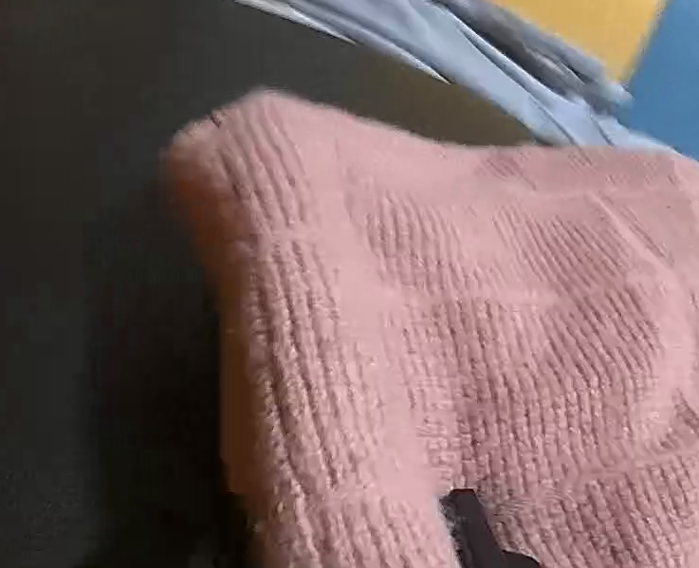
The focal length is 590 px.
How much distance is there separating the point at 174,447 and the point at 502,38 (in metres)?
0.731

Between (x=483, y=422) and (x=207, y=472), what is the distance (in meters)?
0.063

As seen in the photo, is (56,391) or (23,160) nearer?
(56,391)

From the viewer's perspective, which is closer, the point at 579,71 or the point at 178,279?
the point at 178,279

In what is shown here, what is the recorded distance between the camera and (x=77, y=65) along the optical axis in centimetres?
22.9

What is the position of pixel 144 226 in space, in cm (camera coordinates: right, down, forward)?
(-6.3, -1.9, 17.4)

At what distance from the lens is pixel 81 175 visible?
0.181 meters

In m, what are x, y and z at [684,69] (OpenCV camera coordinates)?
(0.586, -0.395, 0.862)

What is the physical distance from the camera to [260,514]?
0.084 m

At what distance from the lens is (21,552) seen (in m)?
0.099

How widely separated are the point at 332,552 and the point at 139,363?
0.084 meters

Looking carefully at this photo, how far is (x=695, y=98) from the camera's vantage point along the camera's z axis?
2.892 ft

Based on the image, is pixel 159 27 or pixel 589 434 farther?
pixel 159 27

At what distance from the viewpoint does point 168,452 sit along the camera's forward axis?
127 millimetres

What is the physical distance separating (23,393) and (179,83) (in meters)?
0.163

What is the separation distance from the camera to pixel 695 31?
827 mm

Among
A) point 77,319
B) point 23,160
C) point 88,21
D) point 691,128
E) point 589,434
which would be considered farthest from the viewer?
point 691,128

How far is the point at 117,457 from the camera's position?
4.78 inches

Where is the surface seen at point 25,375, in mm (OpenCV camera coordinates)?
(-80, 21, 127)

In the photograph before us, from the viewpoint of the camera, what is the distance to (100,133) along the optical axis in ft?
0.654

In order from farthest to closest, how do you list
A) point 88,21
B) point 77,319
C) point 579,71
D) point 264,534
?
point 579,71
point 88,21
point 77,319
point 264,534

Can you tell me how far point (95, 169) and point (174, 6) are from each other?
0.169 m

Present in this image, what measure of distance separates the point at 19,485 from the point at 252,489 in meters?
0.063
